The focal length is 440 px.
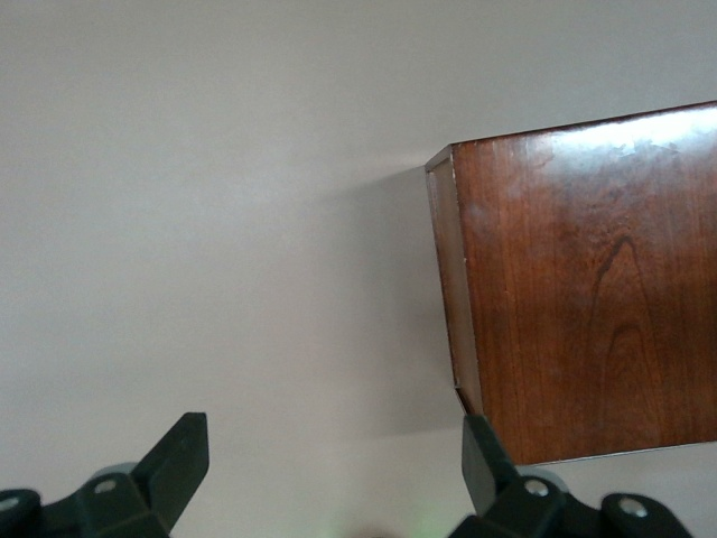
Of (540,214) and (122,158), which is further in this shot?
(122,158)

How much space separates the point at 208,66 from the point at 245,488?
0.653m

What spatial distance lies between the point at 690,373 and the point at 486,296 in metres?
0.225

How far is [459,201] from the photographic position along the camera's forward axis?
421 millimetres

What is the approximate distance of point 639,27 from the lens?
58.8 centimetres

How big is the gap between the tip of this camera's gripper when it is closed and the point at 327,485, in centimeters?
60.8

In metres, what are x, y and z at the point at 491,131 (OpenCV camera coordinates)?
(0.183, -0.201, 0.613)

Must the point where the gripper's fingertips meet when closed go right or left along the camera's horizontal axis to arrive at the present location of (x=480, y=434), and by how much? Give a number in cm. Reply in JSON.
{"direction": "right", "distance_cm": 4.7}

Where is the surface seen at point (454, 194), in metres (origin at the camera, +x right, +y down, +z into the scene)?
(0.092, -0.080, 0.435)

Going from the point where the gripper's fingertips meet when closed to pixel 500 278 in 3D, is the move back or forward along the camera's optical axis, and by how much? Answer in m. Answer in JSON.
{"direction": "forward", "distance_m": 0.267}

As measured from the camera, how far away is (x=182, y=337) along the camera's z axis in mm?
673

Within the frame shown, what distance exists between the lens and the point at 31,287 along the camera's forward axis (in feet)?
2.194

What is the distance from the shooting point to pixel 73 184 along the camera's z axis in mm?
644

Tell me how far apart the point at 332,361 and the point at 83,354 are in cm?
39.5

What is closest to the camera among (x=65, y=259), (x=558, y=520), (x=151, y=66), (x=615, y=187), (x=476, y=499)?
(x=558, y=520)

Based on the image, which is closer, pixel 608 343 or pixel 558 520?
pixel 558 520

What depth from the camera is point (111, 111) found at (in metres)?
0.627

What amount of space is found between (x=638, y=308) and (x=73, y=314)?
0.767m

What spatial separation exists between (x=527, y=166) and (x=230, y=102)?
16.84 inches

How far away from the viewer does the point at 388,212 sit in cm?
63.4

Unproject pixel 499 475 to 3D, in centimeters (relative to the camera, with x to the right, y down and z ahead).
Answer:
(3.7, 5.4, 11.6)

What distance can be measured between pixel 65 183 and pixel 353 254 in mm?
444

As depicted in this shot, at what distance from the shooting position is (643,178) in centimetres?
41.3

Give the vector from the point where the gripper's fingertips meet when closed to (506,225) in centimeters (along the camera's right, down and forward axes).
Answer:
(15.2, -10.9, 25.9)

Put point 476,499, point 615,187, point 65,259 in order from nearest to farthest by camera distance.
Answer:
point 476,499, point 615,187, point 65,259

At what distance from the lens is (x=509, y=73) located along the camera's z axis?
602mm

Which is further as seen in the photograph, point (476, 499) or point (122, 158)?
point (122, 158)
